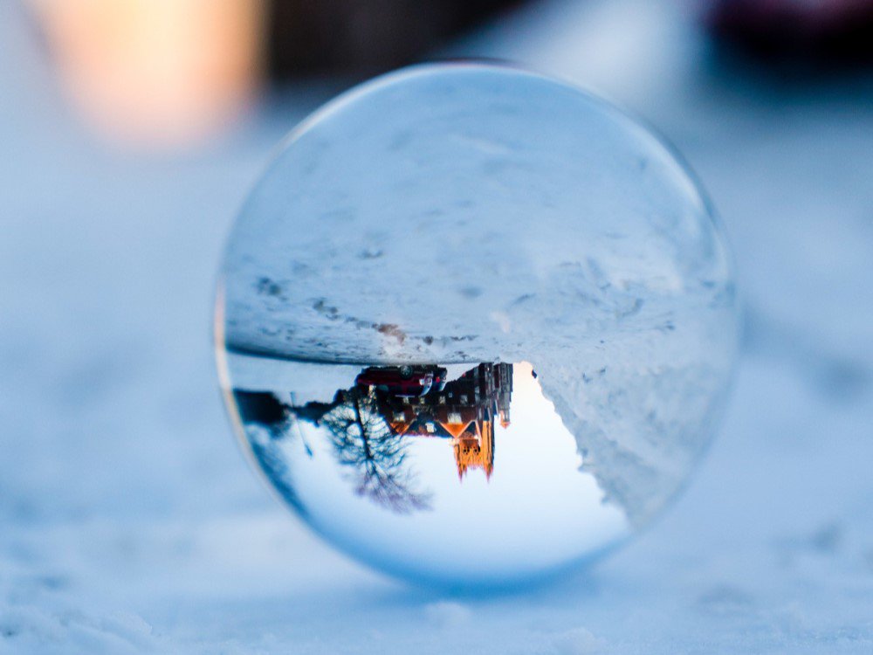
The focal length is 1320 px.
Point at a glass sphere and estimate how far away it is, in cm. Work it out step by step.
Pixel: (473, 326)
Endpoints: (351, 94), (595, 553)
Span in the image = sqrt((595 - 351)^2 + (553 - 94)^2) = 520 px
True span: about 8.0 cm
Depth = focal length * true span / span in the image = 1320 * 8.0 / 520 = 20.3 cm
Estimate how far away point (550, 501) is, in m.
0.203
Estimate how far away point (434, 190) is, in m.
0.201
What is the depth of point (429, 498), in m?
0.202
